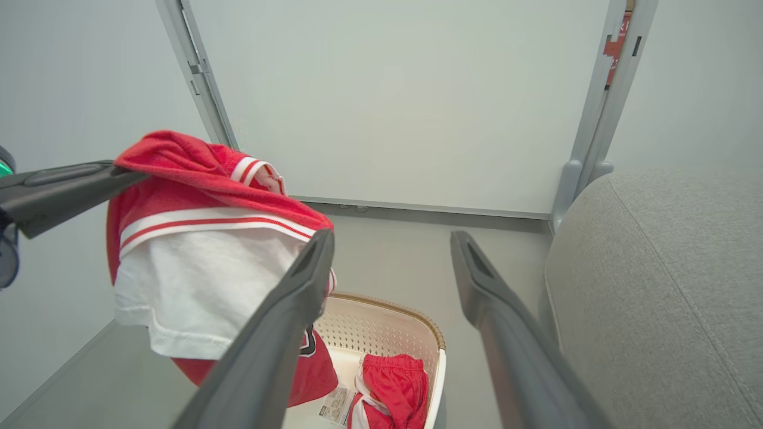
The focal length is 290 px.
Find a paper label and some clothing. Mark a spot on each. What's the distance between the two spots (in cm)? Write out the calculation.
Paper label: pixel (335, 410), depth ≈ 48.0 cm
Clothing: pixel (210, 231), depth ≈ 20.9 cm
Offset in the image plane ≈ 31.8 cm
Depth offset = 48.0 - 20.9 = 27.1 cm
Total distance = √(offset in the image plane² + depth offset²) = √(31.8² + 27.1²) = 41.8 cm
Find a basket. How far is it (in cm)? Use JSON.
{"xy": [364, 325], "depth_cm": 52.6}
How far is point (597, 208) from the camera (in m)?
0.411
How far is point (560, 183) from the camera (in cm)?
71.9
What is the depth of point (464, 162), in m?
0.764
